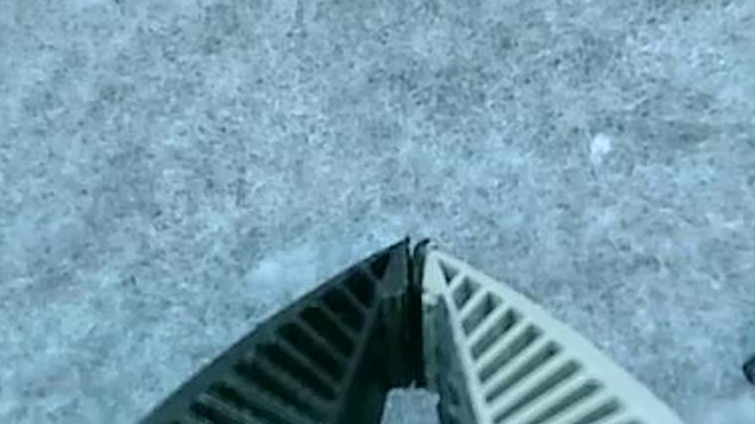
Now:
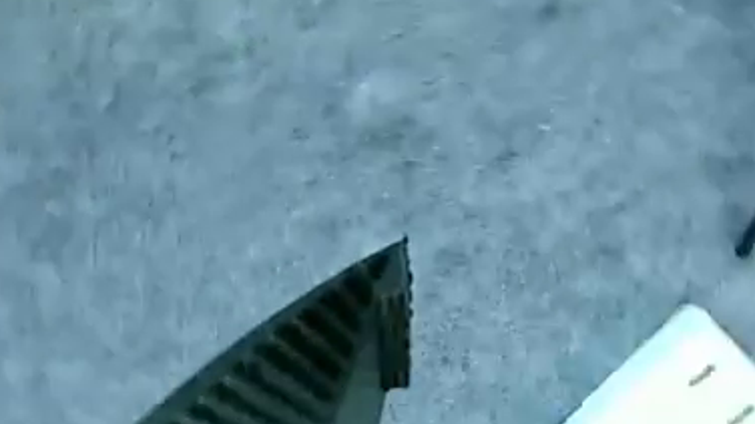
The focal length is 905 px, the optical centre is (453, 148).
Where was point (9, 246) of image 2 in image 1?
out of view
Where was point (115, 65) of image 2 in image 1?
out of view
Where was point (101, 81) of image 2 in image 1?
out of view
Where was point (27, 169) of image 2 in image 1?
out of view
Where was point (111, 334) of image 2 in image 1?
out of view
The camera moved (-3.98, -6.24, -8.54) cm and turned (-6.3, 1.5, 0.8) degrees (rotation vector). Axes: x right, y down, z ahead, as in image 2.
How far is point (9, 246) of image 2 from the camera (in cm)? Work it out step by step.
Same point in image 1: out of view, so can't triangulate
Estimated depth ≈ 23.8 cm
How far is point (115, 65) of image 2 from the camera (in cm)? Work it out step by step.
Same point in image 1: out of view, so can't triangulate
Estimated depth ≈ 23.1 cm
